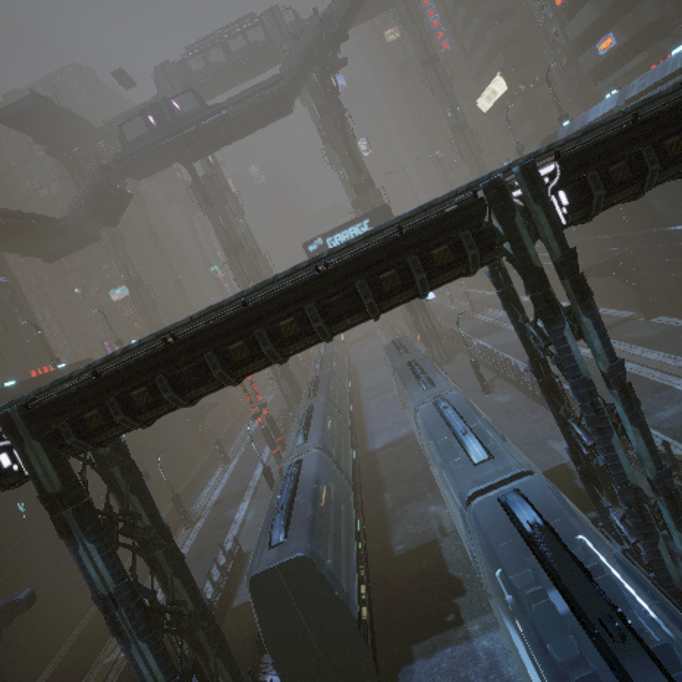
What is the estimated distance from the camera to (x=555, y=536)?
9.43 meters

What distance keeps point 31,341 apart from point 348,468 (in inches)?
1549

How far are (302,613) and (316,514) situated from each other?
3505 millimetres

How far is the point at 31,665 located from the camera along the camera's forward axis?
78.5ft

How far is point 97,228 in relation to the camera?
48196mm

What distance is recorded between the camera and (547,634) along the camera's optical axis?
930 centimetres

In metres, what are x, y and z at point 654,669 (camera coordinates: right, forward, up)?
(4.04, 6.46, -4.21)

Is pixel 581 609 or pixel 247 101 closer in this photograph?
pixel 581 609

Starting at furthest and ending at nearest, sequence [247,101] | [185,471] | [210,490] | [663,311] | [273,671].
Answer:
[185,471], [247,101], [210,490], [663,311], [273,671]

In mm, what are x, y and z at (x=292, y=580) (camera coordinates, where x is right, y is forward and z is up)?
(-1424, 14153, -6881)

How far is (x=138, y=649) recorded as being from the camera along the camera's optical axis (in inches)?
511

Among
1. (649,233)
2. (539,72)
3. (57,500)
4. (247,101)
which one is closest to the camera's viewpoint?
(57,500)

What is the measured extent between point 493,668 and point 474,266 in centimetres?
1222

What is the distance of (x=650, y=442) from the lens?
39.6 feet

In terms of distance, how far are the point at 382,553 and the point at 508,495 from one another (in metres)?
12.9

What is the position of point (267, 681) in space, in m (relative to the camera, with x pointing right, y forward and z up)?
(-2.41, 16.08, -10.99)

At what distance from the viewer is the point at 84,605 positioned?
28.4 metres

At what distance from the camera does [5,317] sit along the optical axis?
149ft

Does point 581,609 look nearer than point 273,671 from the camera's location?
Yes

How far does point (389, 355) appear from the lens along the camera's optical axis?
37.1 metres

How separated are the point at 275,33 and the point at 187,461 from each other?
51970 millimetres

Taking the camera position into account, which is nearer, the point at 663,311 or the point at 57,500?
the point at 57,500

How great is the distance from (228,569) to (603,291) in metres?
32.7
